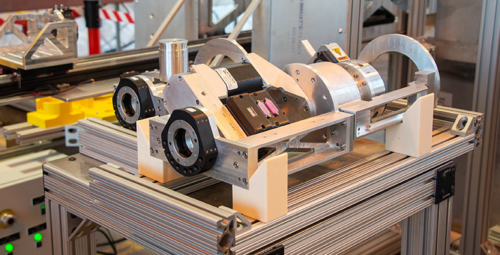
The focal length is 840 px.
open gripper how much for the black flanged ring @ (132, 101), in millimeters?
The black flanged ring @ (132, 101): about 91 mm.
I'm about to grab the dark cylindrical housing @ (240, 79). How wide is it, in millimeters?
About 51 mm.
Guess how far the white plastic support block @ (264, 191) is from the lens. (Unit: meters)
1.178 m from the camera.
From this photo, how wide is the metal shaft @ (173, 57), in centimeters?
Around 4.7 cm across.
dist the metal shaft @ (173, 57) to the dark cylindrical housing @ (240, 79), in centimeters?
About 16.1 cm.
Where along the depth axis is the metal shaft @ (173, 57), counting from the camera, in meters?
Estimated at 1.420 m.
